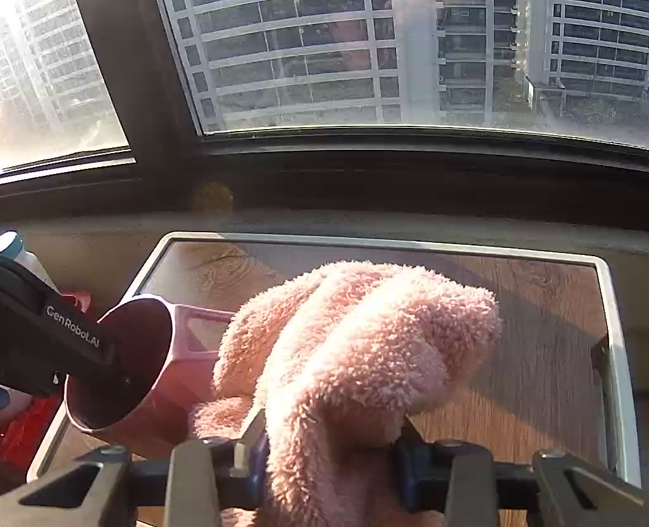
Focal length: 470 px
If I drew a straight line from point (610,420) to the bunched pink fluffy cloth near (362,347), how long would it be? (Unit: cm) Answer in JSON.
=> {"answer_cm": 21.2}
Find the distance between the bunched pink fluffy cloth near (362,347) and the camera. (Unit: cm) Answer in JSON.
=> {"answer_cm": 10.7}
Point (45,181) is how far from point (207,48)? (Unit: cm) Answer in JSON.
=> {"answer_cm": 27.0}
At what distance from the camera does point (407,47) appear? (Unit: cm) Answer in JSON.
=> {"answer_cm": 38.3}
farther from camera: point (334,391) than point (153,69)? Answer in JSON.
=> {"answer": false}
